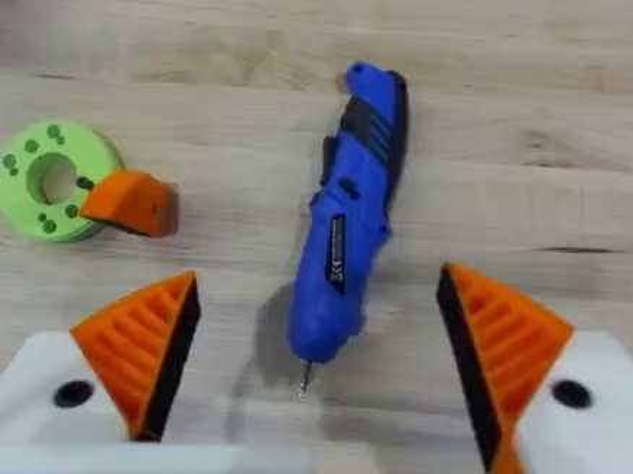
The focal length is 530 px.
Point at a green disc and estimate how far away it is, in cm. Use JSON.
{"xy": [58, 145], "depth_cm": 37.9}
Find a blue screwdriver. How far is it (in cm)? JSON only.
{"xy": [366, 149], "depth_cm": 34.9}
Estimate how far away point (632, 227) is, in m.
0.374
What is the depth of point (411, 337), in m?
0.374
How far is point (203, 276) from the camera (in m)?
0.386
